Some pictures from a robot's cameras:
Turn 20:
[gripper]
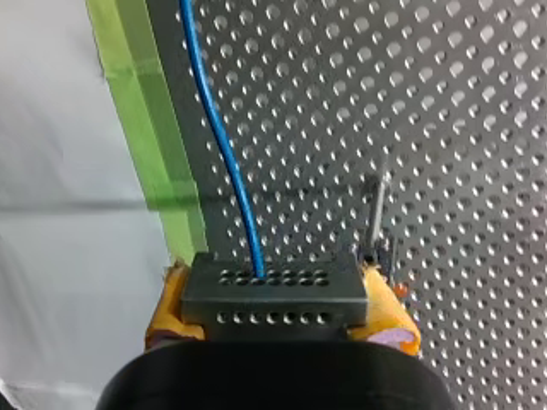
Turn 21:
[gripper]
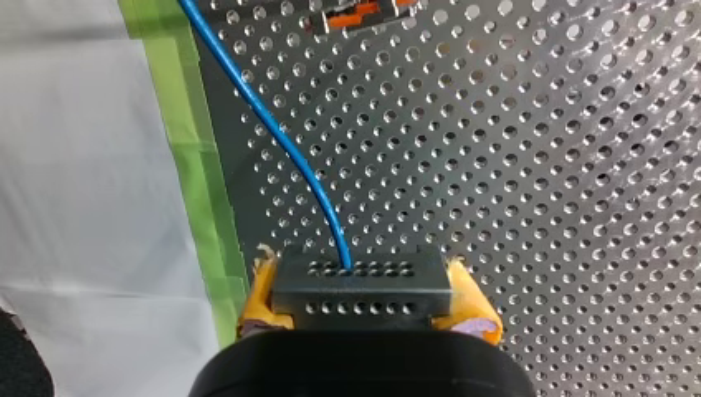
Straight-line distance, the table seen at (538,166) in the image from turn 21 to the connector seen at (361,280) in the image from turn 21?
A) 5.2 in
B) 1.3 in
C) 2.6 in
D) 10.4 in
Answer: D)
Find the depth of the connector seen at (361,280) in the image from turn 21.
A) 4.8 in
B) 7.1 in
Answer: A)
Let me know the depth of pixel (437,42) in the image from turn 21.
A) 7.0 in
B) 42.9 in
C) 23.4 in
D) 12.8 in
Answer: D)
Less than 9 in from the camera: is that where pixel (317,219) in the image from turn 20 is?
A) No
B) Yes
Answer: A)
